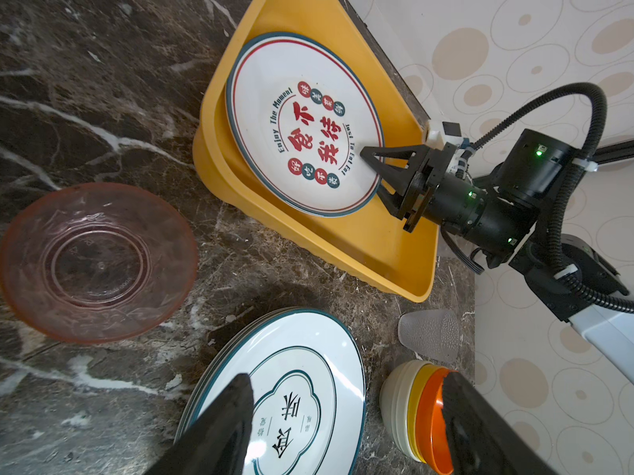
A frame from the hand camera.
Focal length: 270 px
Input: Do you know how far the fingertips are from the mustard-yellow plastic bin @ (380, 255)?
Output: 0.336 m
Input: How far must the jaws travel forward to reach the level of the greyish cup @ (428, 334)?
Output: 0.232 m
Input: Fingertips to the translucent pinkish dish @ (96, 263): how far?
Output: 0.197 m
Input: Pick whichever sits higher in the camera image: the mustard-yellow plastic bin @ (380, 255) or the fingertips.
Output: the mustard-yellow plastic bin @ (380, 255)
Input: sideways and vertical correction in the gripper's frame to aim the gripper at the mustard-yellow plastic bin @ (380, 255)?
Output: 0.060 m right and 0.125 m down
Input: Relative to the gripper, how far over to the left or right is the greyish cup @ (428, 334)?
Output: 0.126 m right
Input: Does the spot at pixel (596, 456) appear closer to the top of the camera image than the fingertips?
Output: no
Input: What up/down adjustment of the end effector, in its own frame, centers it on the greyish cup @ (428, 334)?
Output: 0.211 m down
